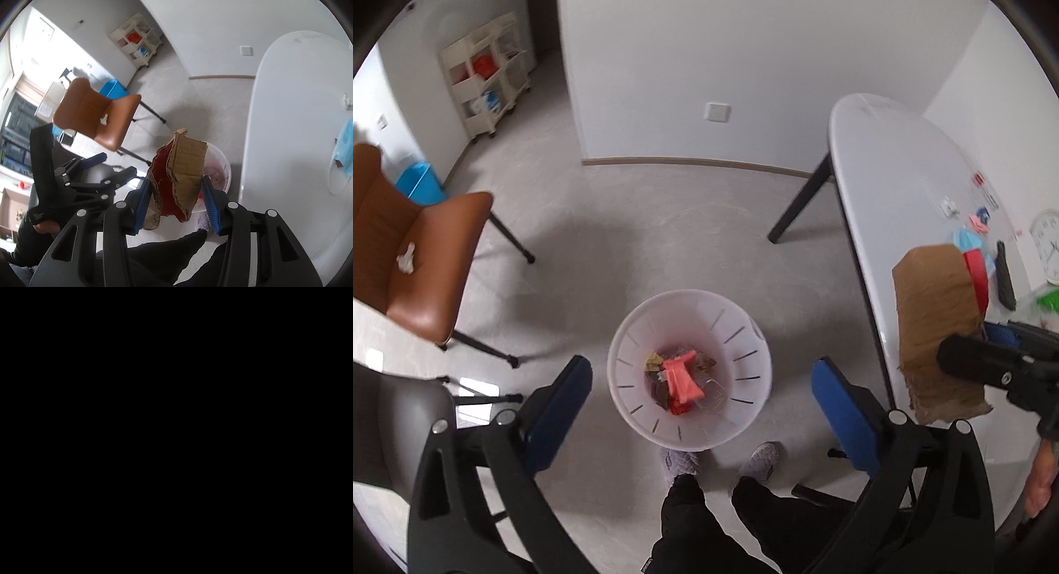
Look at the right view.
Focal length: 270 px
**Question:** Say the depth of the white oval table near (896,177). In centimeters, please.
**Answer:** About 32.1 cm.

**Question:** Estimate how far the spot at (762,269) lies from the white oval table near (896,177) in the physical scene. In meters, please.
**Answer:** Approximately 0.785 m.

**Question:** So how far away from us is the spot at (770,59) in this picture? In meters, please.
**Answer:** About 0.736 m.

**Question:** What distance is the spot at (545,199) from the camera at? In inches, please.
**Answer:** Maybe 43.3 in.

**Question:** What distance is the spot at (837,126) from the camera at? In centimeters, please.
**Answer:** Somewhere near 34.6 cm.

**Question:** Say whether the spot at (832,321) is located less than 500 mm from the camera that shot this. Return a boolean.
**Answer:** false

